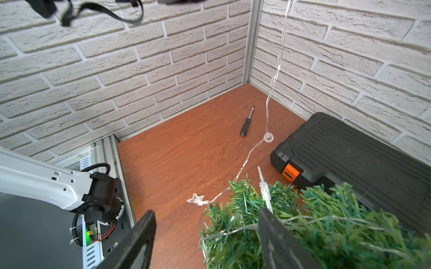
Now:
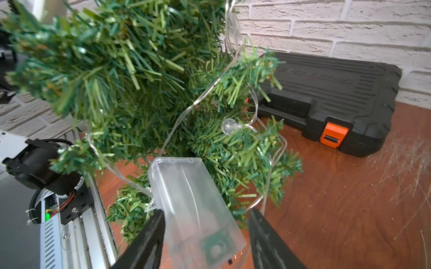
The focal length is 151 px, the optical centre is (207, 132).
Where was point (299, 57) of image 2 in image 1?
[358, 134]
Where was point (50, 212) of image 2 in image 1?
[91, 235]
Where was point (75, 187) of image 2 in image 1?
[116, 217]
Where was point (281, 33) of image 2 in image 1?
[343, 99]
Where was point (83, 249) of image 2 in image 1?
out of view
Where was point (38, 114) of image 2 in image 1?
[85, 121]
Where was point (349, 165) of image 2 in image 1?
out of view
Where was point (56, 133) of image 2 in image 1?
[96, 138]
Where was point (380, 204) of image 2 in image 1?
out of view
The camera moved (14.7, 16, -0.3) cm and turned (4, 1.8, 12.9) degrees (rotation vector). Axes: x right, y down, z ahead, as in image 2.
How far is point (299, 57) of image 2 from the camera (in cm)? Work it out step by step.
Match in image 1: (358, 134)
Lens distortion: small, but non-square pixels can throw off triangulation
Depth ≈ 48.0 cm
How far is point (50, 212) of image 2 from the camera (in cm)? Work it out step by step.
Match in image 1: (91, 235)
Lens distortion: small, but non-square pixels can throw off triangulation
Depth ≈ 38.0 cm
